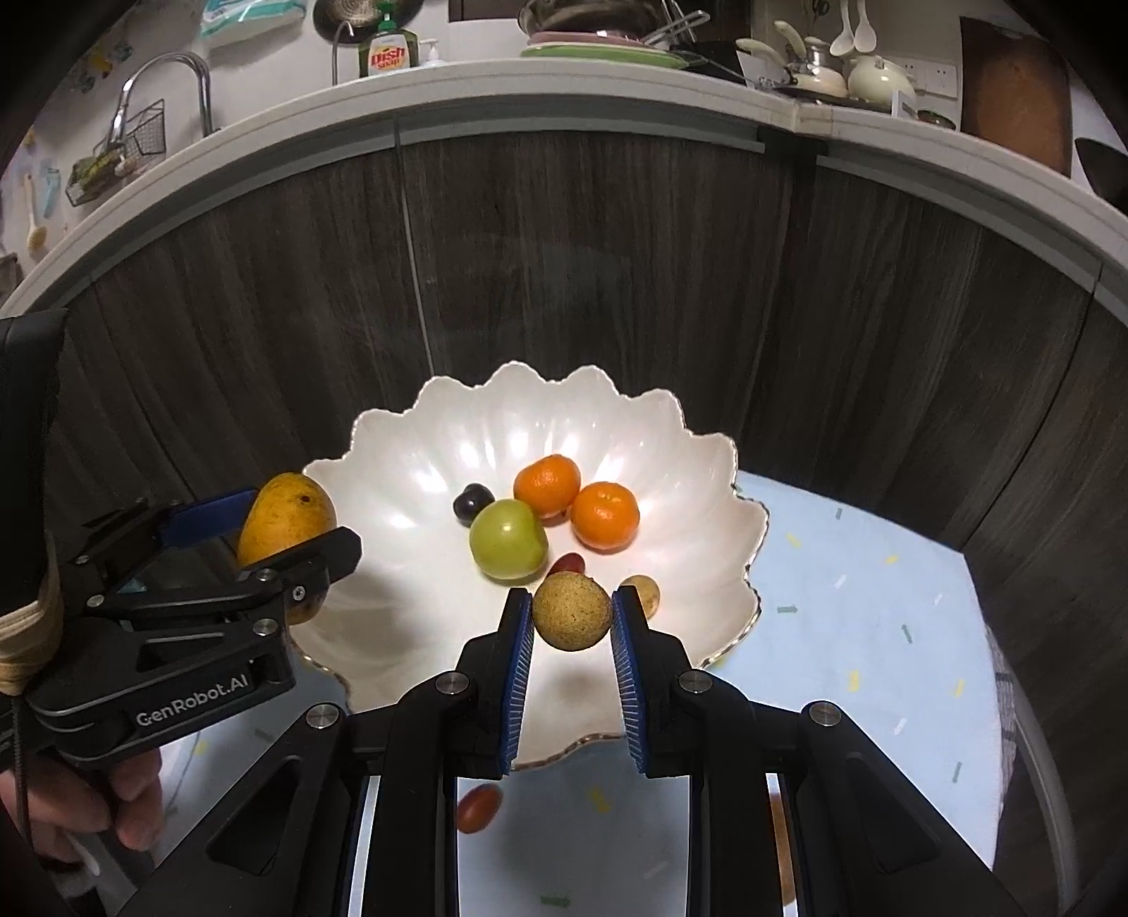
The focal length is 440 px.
1. How much jaw opening does the small round tan fruit at (572, 611) require?
~0.020 meters
2. Estimate the distance from the camera to the light blue cloth at (881, 635).
~0.229 meters
3. Which sits in front relative to the camera, the white scalloped bowl at (394, 465) or the red grape at (479, 808)?
The red grape
